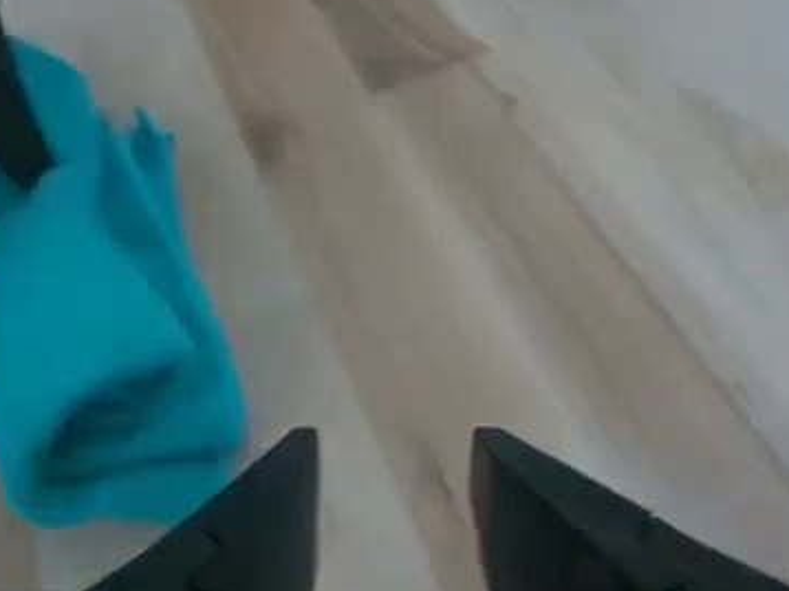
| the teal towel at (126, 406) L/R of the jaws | left |
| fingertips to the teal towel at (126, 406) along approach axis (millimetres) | 57 |
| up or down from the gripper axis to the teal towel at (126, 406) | down |
